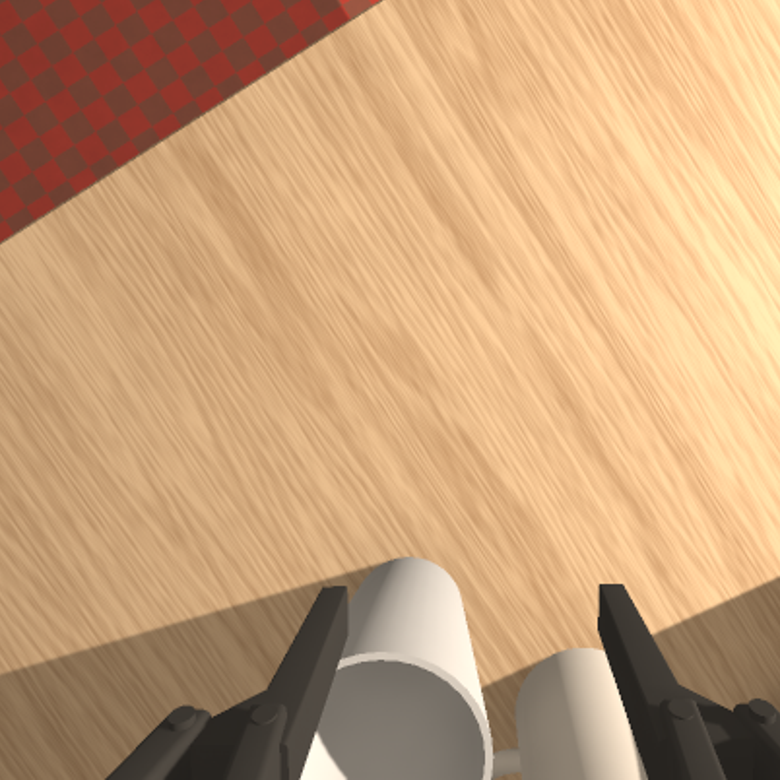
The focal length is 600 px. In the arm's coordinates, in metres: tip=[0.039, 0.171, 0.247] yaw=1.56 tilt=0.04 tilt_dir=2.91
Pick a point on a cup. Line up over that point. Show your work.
Cup: pixel (400, 699)
Spot straight below the gripper: (470, 444)
Gap right in the image ~ -0.034 m
Gap up in the image ~ -0.118 m
Image right, in the arm's axes = (cos(yaw), sin(yaw)) = (cos(1.56), sin(1.56)) = (0.011, 1.000)
Image up, in the arm's axes = (-sin(yaw), cos(yaw)) = (-1.000, 0.011)
Move = gap right * image right + gap up * image up = -0.034 * (0.011, 1.000) + (-0.118) * (-1.000, 0.011) = (0.118, -0.035) m
Goal = tip + move = (0.039, 0.171) + (0.118, -0.035) = (0.157, 0.136) m
Length of the move = sqrt(0.118**2 + (-0.035)**2) = 0.123 m
Already lined up (within 0.02 m)? 0.123 >= 0.02, so no
